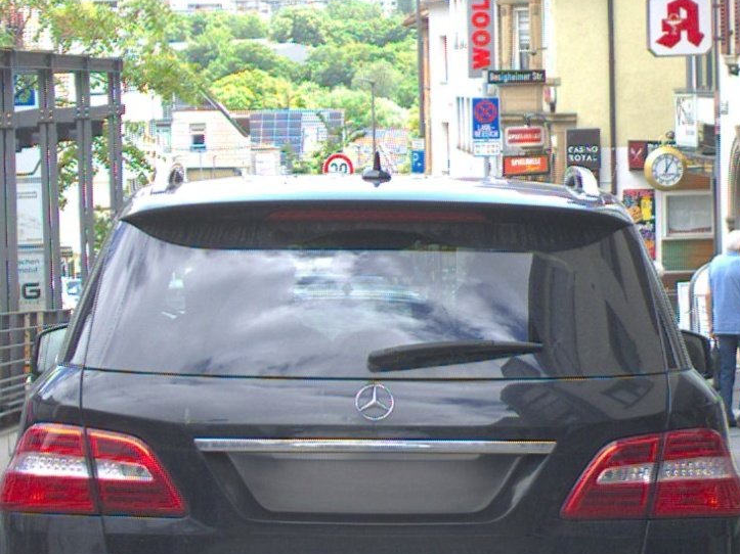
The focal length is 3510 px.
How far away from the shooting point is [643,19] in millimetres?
69513

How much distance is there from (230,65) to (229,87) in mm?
1878

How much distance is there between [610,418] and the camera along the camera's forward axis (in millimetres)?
8054

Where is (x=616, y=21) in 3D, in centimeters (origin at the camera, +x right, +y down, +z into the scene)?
(489, -503, 6953)

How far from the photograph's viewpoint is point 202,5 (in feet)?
126

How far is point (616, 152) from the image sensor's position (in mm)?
69365

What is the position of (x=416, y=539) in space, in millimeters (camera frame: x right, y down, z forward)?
(107, 606, 8159)

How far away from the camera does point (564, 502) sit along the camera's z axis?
26.2 feet

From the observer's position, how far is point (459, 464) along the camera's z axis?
799 centimetres

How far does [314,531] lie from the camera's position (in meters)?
8.02

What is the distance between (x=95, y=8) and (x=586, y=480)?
27045 millimetres

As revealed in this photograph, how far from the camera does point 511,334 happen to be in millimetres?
8163

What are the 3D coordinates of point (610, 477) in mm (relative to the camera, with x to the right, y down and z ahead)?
(551, 458, 8008)

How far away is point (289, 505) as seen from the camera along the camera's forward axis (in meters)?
8.05
